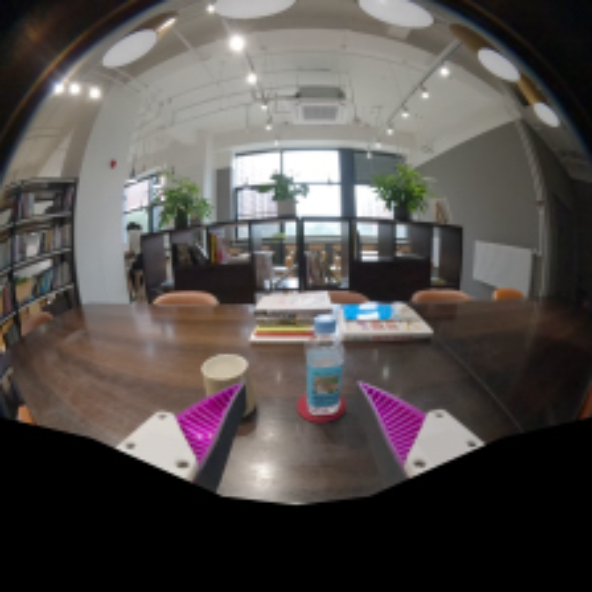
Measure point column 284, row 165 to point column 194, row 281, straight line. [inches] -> 203.6 in.
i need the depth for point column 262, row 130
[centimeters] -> 499.1 cm.
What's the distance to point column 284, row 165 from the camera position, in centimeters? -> 564.1 cm.
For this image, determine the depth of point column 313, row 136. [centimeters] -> 493.8 cm.
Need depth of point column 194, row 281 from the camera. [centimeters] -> 183.0 cm.
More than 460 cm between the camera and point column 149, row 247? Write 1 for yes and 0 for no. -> 0
